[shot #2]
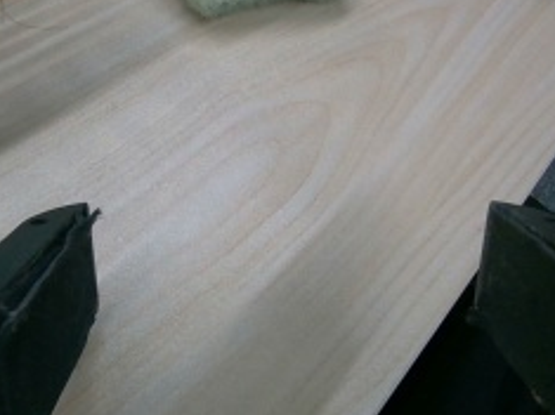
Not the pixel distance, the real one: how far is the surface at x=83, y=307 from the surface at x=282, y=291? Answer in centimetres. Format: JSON {"value_cm": 5.1}
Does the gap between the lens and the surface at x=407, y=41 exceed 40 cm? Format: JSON {"value": false}
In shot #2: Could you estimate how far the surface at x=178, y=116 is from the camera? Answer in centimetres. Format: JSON {"value_cm": 13.7}
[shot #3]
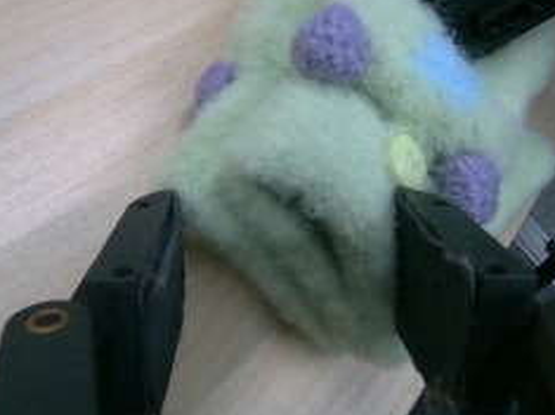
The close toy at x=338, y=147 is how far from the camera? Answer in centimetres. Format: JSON {"value_cm": 8.6}
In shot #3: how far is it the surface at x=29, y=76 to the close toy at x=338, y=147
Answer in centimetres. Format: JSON {"value_cm": 7.2}
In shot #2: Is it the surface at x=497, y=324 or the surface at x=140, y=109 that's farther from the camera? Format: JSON {"value": "surface at x=140, y=109"}
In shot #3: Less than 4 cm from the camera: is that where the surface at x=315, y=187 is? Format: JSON {"value": false}
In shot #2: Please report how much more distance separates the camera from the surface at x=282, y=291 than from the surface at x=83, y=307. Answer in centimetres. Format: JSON {"value_cm": 3.8}
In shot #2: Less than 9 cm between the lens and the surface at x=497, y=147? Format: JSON {"value": false}
